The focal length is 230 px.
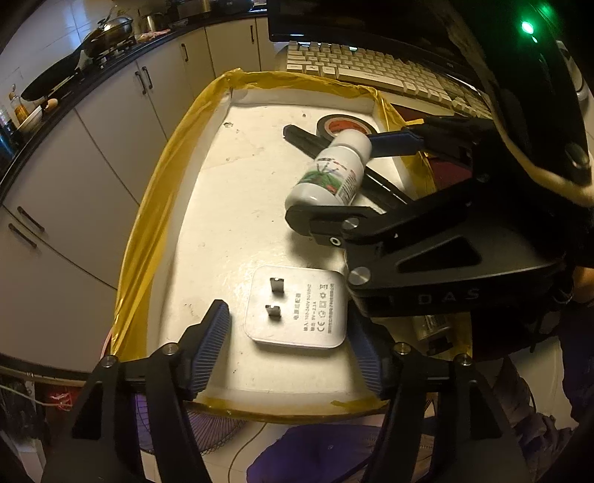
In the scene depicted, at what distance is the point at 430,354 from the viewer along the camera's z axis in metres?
0.103

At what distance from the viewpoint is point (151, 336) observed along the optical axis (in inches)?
4.15

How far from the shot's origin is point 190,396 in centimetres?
6.1

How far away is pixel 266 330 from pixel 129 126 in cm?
98.7

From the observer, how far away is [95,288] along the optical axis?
608 mm

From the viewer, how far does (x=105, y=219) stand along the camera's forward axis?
652 mm

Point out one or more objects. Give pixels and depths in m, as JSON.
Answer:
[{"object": "keyboard", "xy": [375, 68], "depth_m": 0.263}, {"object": "black tape roll", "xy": [345, 124], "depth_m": 0.201}, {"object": "white plug adapter", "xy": [297, 308], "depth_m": 0.102}, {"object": "white labelled bottle", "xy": [330, 174], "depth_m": 0.117}]

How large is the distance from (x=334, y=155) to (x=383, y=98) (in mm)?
149

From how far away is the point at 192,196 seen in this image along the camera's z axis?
6.46 inches

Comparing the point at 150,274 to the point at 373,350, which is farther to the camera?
the point at 150,274

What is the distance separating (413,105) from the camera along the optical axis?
0.254 metres

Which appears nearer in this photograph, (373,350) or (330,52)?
(373,350)

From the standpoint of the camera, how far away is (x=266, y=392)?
0.104 meters

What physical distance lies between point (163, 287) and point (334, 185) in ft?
0.382

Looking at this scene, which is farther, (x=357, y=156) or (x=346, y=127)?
(x=346, y=127)

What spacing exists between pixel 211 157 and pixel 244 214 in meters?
0.072

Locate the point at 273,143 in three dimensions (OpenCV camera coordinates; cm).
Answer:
(-1.2, -9.3, 19.6)

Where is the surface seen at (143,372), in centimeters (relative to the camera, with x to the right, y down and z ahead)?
(-5.4, 4.8, 6.5)
